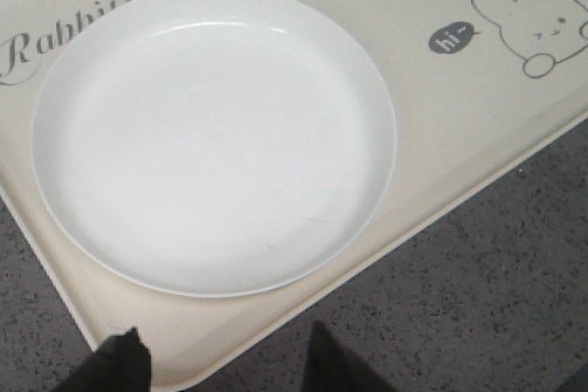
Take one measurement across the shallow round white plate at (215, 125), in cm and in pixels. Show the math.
True span ≈ 18.4 cm
Edges: (33, 143), (395, 143)
Span in pixels = 395 - 33 = 362 px
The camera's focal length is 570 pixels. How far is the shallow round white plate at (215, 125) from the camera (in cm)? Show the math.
Depth = focal length * true span / span in pixels = 570 * 18.4 / 362 = 29.0 cm
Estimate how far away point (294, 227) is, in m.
0.290
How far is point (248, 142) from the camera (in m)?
0.309
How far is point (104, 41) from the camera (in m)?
0.319
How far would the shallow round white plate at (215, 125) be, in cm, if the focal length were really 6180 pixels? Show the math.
Depth = focal length * true span / span in pixels = 6180 * 18.4 / 362 = 314.1 cm
